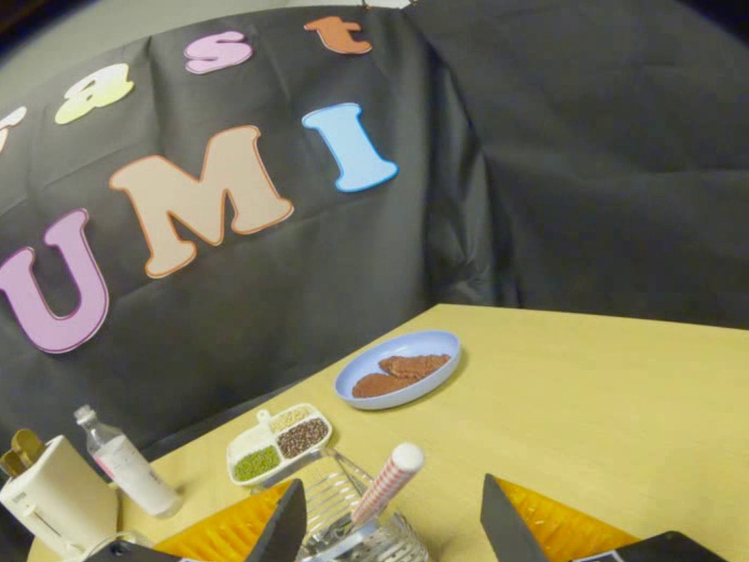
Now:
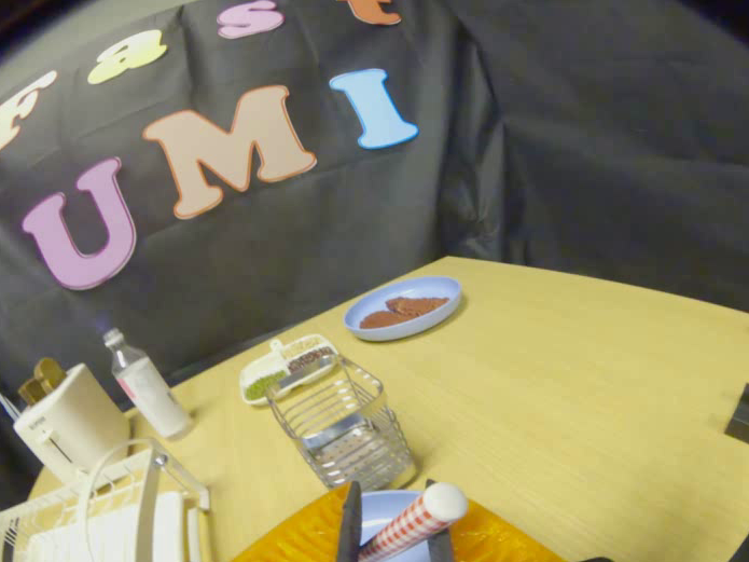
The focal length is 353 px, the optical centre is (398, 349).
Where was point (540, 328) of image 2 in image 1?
[554, 382]
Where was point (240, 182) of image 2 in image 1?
[214, 236]
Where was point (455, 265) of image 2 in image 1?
[449, 315]
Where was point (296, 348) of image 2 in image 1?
[285, 420]
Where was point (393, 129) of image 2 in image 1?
[372, 169]
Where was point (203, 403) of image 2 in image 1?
[190, 479]
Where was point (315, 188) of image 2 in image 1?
[294, 238]
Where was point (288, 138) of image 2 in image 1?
[262, 184]
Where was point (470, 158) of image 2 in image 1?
[453, 194]
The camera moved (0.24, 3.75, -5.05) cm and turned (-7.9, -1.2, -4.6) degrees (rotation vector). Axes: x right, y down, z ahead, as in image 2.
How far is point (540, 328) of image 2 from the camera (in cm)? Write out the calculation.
In image 1: (554, 382)
Lens distortion: too large to triangulate
Depth by eye ≈ 43.2 cm
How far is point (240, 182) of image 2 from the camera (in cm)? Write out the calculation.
In image 1: (214, 236)
Lens distortion: too large to triangulate
Depth by eye ≈ 69.7 cm
